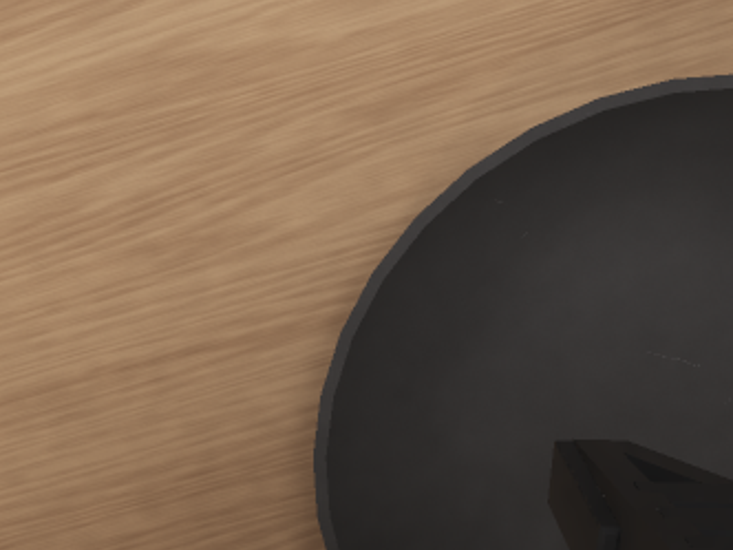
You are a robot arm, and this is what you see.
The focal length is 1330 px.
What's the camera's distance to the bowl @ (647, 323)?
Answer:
13.4 inches
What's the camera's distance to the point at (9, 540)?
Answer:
13.7 inches
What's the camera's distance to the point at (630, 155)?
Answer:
12.4 inches
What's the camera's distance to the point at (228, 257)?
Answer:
13.0 inches
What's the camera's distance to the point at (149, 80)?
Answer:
12.4 inches
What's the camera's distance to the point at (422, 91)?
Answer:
12.6 inches
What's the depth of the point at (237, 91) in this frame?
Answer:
12.5 inches
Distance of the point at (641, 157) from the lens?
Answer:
12.4 inches
